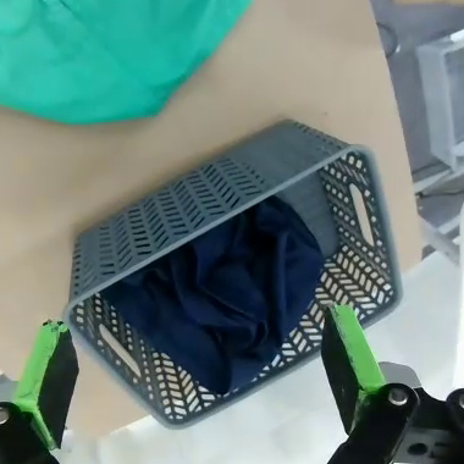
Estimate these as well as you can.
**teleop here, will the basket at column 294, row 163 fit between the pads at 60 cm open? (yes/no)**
yes

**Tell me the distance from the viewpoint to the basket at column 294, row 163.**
I'd say 0.376 m.

